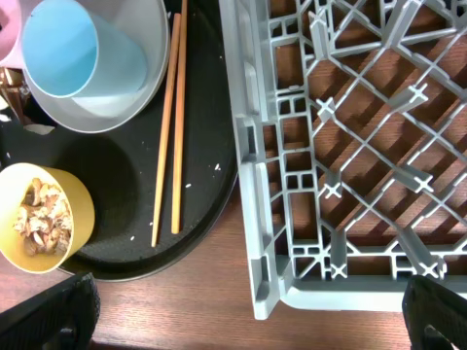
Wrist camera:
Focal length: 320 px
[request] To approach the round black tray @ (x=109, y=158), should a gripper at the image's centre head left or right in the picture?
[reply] left
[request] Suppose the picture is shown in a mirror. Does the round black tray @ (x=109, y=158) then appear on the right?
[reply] yes
